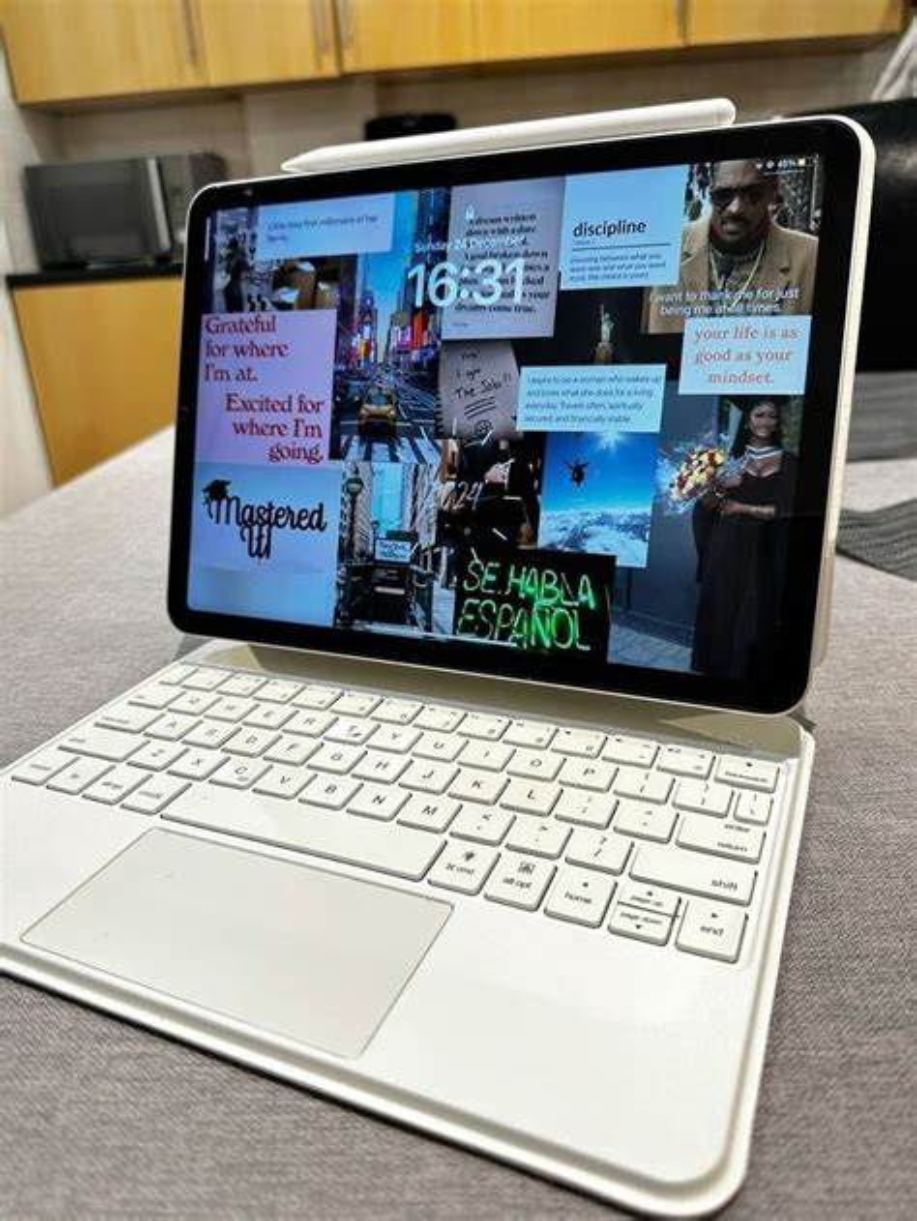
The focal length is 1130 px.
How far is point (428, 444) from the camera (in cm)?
42.1
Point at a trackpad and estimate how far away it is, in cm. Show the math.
Location: (250, 935)
Edge pixels: (60, 904), (416, 966)
Apparent size = sqrt((416 - 60)**2 + (966 - 904)**2) = 361 px
True size ~ 9.7 cm
Depth = focal length * true size / apparent size = 1130 * 9.7 / 361 = 30.4 cm
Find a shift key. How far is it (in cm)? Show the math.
Location: (695, 873)
Edge pixels: (637, 862), (753, 887)
Apparent size = sqrt((753 - 637)**2 + (887 - 862)**2) = 119 px
True size ~ 3.3 cm
Depth = focal length * true size / apparent size = 1130 * 3.3 / 119 = 31.3 cm
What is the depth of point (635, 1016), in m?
0.27
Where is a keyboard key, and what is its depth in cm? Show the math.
Location: (308, 831)
Edge pixels: (175, 802), (434, 858)
Apparent size = sqrt((434 - 175)**2 + (858 - 802)**2) = 265 px
True size ~ 8.0 cm
Depth = focal length * true size / apparent size = 1130 * 8.0 / 265 = 34.1 cm
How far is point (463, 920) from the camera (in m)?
0.30
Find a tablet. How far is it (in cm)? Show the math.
Location: (529, 409)
Edge pixels: (180, 455), (848, 368)
Apparent size = sqrt((848 - 180)**2 + (455 - 368)**2) = 674 px
True size ~ 24.1 cm
Depth = focal length * true size / apparent size = 1130 * 24.1 / 674 = 40.4 cm
